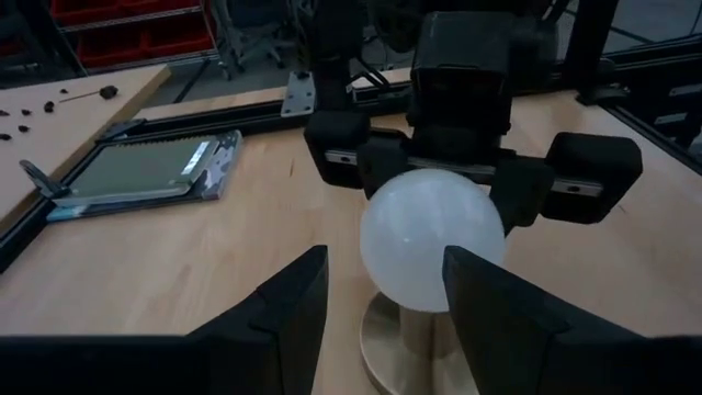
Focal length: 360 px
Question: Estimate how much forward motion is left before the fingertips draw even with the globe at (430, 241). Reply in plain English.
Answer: In the gripper's forward direction, the gap from the tips to the globe at (430, 241) measures 2.8 cm.

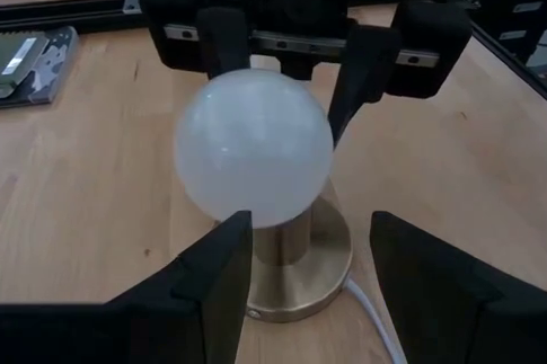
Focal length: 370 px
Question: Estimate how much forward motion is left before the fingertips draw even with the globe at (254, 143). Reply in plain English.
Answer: In the gripper's forward direction, the gap from the tips to the globe at (254, 143) measures 2.8 cm.

